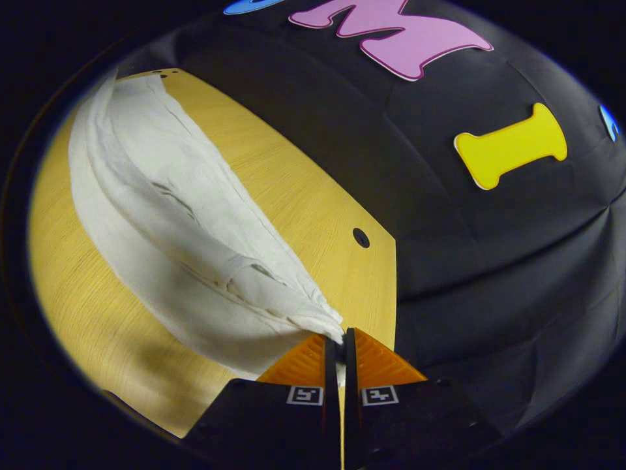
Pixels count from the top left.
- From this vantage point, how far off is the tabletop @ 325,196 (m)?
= 0.462
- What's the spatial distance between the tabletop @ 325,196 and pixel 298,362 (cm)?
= 41.5
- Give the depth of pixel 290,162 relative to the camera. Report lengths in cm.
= 45.3
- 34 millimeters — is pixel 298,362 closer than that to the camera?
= No.
